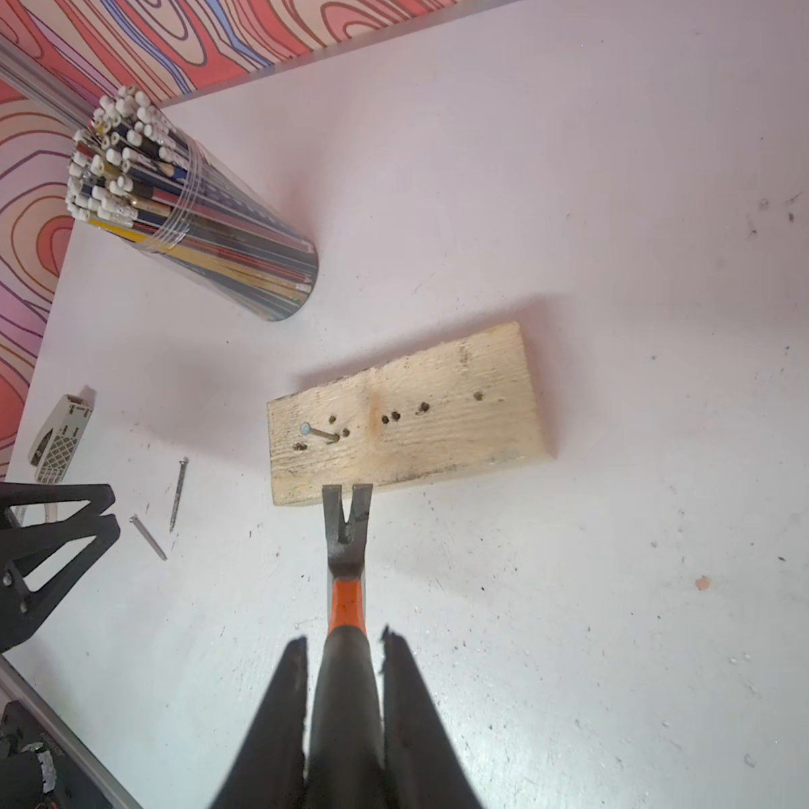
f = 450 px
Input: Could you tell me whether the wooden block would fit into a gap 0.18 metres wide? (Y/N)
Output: Y
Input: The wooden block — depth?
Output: ~0.306 metres
